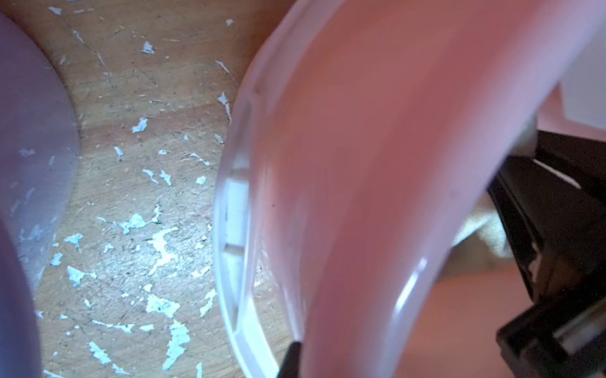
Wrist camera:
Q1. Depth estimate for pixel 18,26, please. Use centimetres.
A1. about 19.8 centimetres

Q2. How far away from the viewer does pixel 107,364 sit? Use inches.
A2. about 11.1 inches

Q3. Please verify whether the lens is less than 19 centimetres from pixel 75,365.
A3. no

